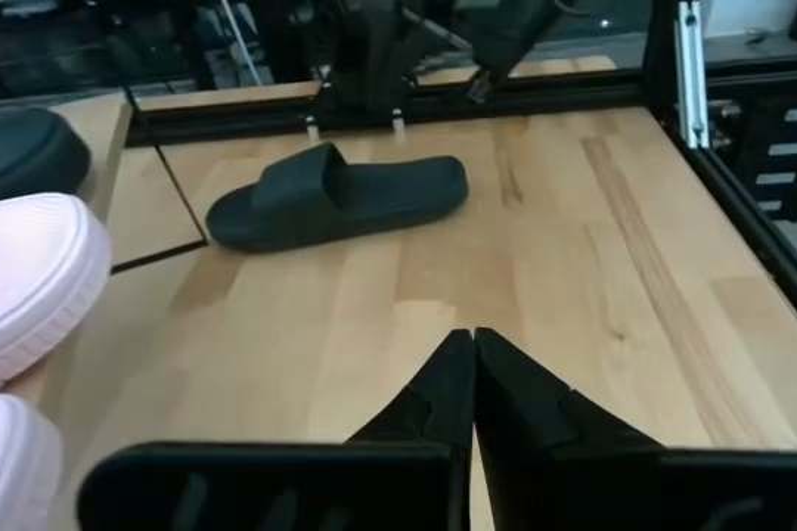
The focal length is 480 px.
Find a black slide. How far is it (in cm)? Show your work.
Location: (322, 199)
Edges: (207, 215), (462, 167)
Size in pixels = √((462 - 207)² + (215 - 167)²) = 259 px
Actual size ≈ 23.6 cm
Depth = focal length × actual size / size in pixels = 480 × 23.6 / 259 = 43.7 cm
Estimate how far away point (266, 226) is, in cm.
40.8
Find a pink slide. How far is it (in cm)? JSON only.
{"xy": [30, 241], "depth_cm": 16.9}
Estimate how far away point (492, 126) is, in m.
0.577
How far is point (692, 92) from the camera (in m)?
0.495
